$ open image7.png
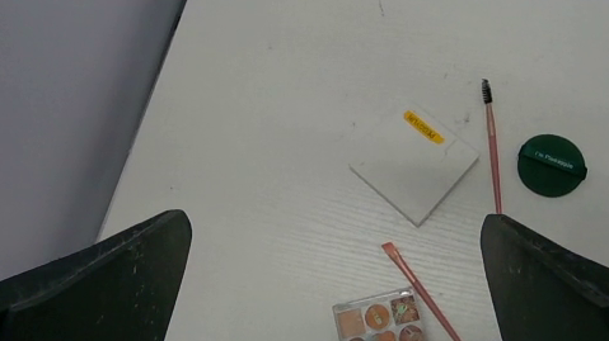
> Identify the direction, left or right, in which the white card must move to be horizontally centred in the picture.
left
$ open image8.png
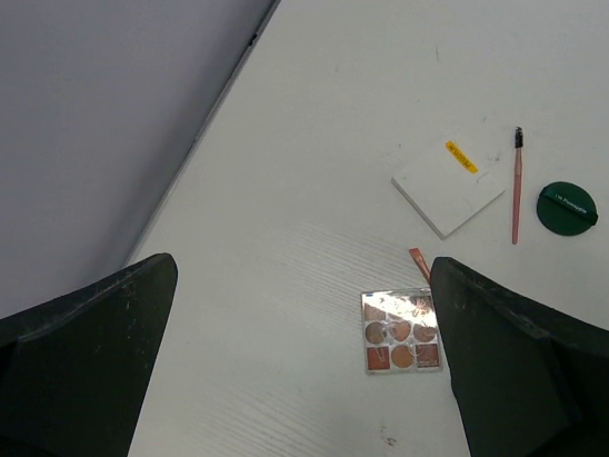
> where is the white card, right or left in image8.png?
right
